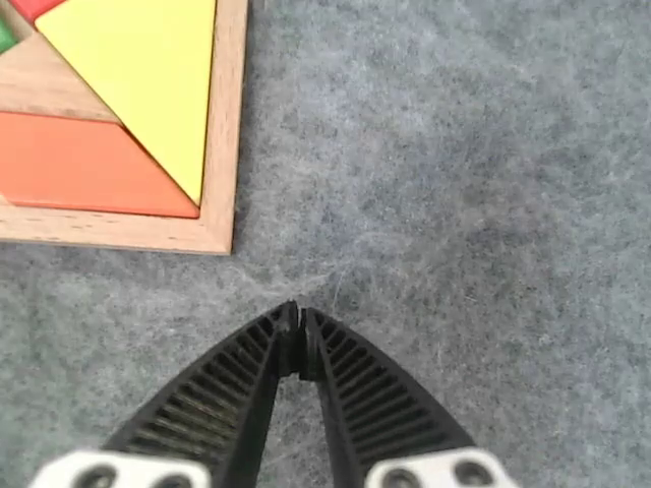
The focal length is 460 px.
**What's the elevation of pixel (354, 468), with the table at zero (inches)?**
2.5

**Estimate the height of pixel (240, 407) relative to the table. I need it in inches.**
1.8

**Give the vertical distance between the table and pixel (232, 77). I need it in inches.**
0.0

